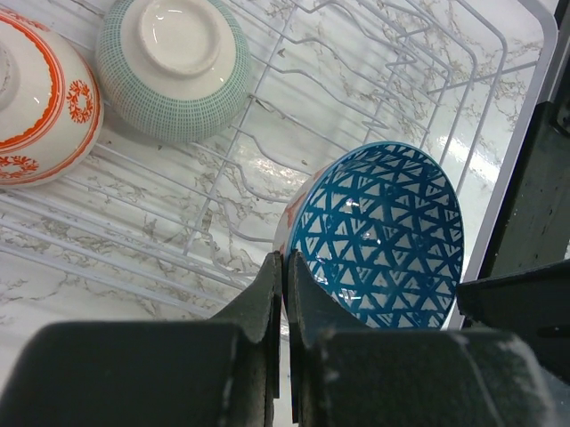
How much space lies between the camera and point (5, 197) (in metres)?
0.24

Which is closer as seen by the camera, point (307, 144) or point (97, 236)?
point (97, 236)

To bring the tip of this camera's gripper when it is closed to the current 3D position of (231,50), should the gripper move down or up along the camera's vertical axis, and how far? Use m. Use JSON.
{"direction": "up", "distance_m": 0.129}

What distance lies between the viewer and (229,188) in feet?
1.00

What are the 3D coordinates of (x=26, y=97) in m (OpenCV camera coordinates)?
(-0.148, -0.066, 0.193)

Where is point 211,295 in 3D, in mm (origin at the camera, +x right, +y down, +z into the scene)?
(-66, 68, 292)

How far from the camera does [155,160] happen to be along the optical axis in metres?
0.28

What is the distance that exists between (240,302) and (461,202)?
0.38 meters

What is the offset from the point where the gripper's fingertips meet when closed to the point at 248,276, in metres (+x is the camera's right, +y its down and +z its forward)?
(-0.035, 0.036, 0.159)

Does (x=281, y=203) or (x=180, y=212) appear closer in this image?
(x=180, y=212)

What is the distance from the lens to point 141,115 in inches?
9.20

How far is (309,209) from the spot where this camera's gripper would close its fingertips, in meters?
0.05

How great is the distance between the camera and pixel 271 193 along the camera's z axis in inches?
12.51

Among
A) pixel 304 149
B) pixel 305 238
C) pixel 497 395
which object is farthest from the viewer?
pixel 304 149

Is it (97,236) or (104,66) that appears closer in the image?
(104,66)

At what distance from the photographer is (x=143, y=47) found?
0.20 m

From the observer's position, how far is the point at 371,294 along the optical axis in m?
0.21

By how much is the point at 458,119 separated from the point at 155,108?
0.32 meters

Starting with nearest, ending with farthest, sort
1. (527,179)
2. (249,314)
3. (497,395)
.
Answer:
(497,395) < (249,314) < (527,179)

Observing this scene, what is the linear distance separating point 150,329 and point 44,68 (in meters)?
0.23

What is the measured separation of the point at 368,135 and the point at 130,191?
0.742ft

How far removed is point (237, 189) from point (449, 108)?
259mm

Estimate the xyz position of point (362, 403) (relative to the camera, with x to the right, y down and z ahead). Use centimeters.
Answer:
(0.6, 1.7, 3.0)

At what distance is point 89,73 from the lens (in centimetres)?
23.3

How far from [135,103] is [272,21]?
158 millimetres

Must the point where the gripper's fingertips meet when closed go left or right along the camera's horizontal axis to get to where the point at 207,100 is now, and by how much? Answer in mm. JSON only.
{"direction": "left", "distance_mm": 54}

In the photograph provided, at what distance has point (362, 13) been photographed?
34.6 centimetres
